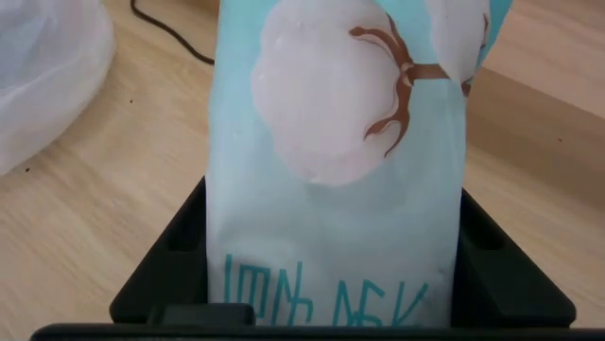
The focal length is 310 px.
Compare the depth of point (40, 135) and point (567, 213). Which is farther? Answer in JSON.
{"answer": "point (567, 213)"}

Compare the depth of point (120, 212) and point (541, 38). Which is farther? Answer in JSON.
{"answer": "point (541, 38)"}

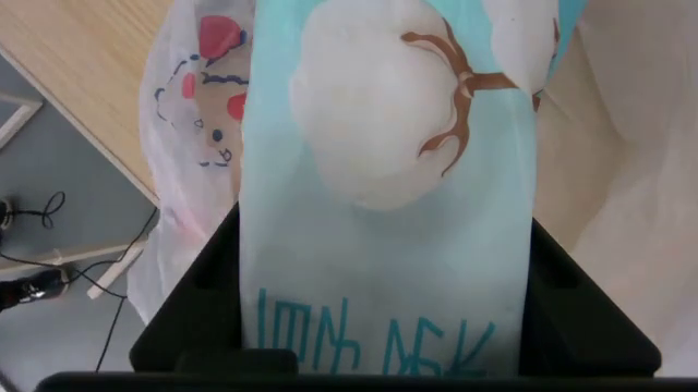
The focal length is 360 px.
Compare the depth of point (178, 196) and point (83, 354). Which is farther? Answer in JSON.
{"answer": "point (83, 354)"}

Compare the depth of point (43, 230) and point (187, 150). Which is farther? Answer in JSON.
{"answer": "point (43, 230)"}

